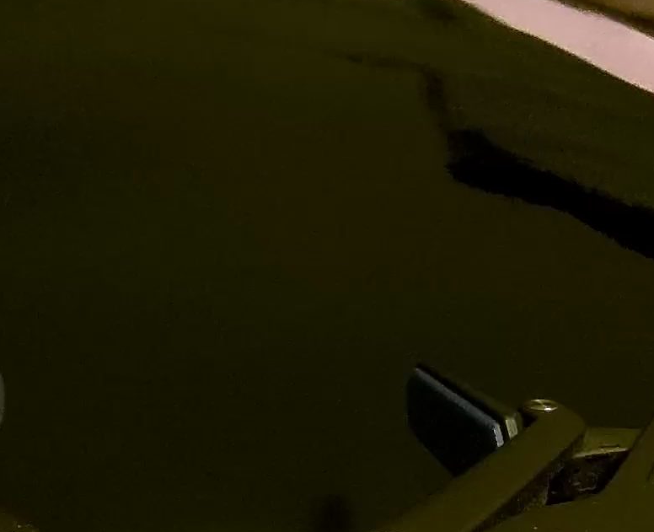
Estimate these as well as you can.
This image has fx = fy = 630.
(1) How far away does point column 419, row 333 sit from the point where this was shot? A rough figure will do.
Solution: The depth is 0.24 m.
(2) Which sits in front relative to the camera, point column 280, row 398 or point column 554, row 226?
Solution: Point column 280, row 398 is the nearer one.
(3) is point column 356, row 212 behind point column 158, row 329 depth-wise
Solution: yes
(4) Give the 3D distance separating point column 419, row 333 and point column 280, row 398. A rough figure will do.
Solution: About 0.07 m apart.
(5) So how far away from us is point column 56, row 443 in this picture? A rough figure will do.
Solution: I'd say 0.17 m.
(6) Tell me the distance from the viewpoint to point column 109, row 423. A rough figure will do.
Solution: 0.18 m from the camera.
